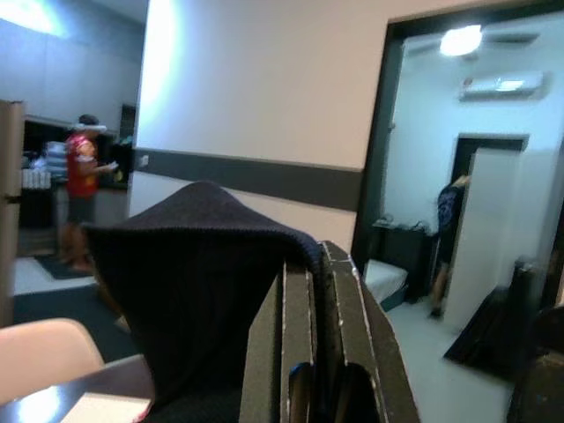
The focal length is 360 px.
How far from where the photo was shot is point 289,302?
7.2cm

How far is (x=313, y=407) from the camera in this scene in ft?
0.21

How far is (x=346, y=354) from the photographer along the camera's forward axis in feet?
0.20

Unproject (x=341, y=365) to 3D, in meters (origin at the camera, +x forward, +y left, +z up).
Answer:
(0.061, -0.010, -0.026)

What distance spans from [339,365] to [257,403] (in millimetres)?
15

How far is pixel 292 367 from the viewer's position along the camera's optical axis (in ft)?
0.20

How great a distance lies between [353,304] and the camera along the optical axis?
0.07 metres

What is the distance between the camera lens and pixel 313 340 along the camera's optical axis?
65mm

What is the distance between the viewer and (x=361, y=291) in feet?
0.25

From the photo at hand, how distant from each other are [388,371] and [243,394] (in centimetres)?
2.5

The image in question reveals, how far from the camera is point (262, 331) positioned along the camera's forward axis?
69 mm

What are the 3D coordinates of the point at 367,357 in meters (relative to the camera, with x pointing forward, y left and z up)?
(0.062, -0.014, -0.025)

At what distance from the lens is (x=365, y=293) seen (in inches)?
2.99

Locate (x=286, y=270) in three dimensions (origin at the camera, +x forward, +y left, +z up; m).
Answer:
(0.081, 0.000, -0.014)
